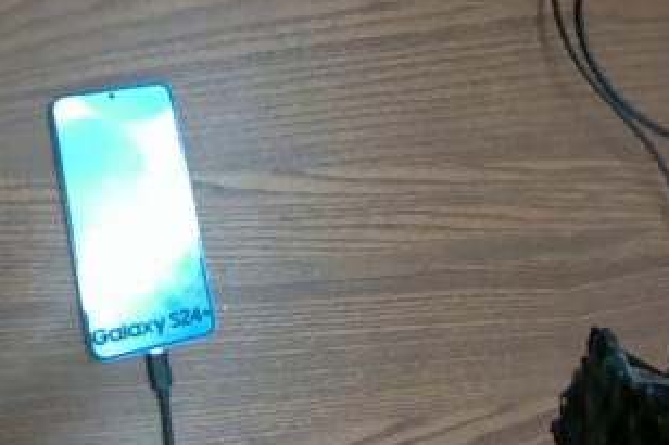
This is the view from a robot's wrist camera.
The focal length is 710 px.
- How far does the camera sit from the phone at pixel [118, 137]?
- Looks like 42.9 centimeters.
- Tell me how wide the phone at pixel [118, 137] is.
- It measures about 7.6 centimeters.
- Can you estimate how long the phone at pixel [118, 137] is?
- About 15.6 centimeters.
